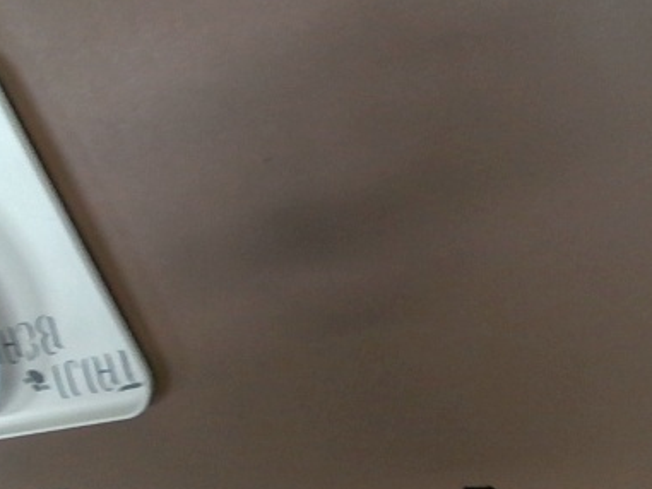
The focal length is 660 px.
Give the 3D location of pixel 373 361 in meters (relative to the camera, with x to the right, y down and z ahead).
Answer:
(0.028, 0.070, 0.391)

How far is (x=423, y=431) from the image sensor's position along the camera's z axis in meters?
0.402

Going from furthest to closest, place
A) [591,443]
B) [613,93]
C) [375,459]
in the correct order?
[375,459], [591,443], [613,93]

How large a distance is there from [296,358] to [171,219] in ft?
0.371

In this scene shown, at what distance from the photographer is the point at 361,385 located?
0.401m

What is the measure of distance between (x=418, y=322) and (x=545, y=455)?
11.1 centimetres

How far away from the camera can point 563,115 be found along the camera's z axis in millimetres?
305

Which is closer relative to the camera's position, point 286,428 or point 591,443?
point 591,443

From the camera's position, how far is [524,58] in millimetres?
300

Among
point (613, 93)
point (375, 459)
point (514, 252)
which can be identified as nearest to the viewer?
point (613, 93)

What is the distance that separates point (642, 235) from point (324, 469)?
24.9 centimetres

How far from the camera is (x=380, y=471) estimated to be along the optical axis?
425 millimetres

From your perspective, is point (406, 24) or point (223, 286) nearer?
point (406, 24)

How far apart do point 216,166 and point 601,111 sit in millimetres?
198

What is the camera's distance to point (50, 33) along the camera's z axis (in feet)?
1.197

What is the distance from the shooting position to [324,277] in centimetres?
37.8

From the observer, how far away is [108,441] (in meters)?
0.492

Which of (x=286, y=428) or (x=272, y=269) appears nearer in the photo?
(x=272, y=269)

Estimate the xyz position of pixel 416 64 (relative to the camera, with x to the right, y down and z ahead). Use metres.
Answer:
(0.043, -0.085, 0.315)

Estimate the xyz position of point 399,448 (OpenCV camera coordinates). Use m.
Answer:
(0.046, 0.128, 0.413)

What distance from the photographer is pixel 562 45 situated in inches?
11.55

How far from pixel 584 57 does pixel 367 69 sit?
0.098m

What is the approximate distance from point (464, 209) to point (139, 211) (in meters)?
0.191
